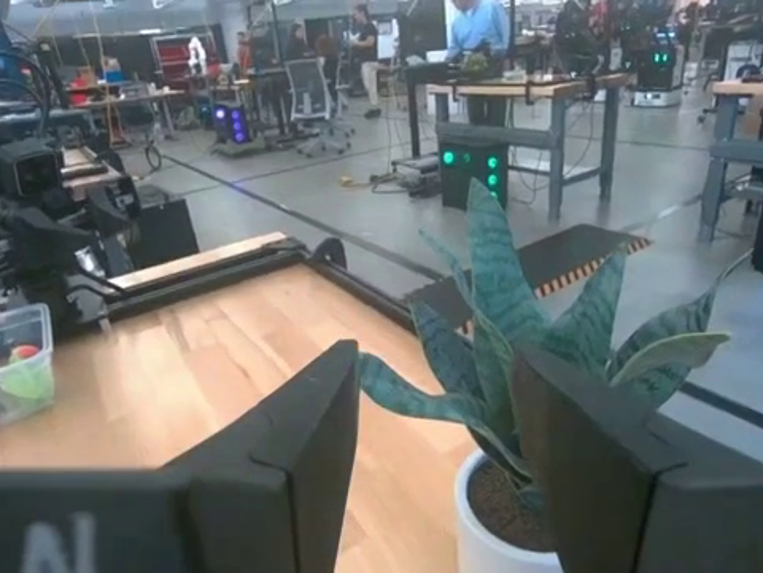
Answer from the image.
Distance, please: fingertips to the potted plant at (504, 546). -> approx. 21.7 centimetres
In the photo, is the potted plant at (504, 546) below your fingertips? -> yes
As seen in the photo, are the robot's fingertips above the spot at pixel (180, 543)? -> yes
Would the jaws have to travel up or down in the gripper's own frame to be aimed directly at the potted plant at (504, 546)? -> down
